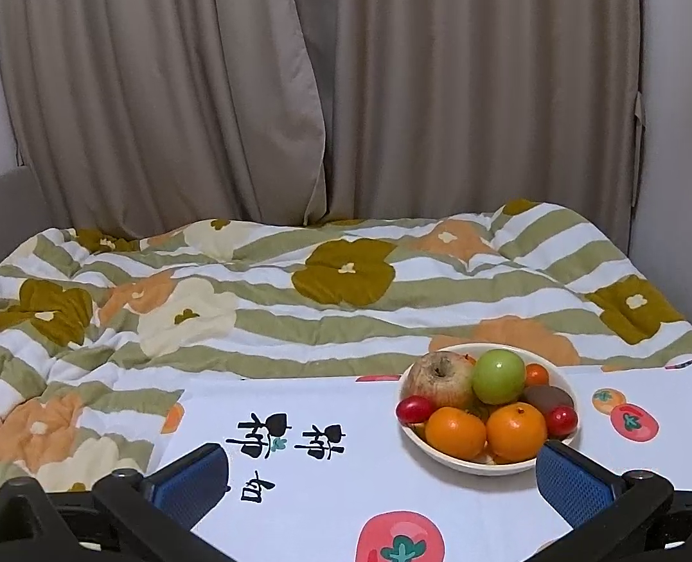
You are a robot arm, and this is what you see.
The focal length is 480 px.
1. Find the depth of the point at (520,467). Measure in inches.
15.2 inches.
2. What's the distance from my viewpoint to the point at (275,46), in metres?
1.214 metres.
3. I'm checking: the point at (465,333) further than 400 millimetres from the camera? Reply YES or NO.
YES.
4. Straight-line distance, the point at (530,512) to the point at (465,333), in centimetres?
58.5 centimetres.
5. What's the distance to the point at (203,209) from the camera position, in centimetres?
155.9 centimetres.
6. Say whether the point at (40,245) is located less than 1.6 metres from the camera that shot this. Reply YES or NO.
YES.
